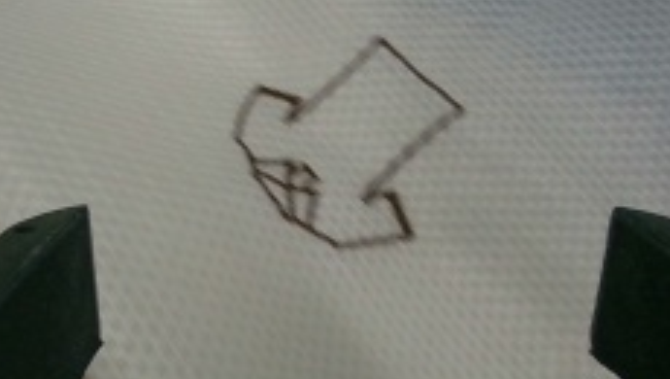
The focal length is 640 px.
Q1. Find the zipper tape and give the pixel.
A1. I can't see the zipper tape here.

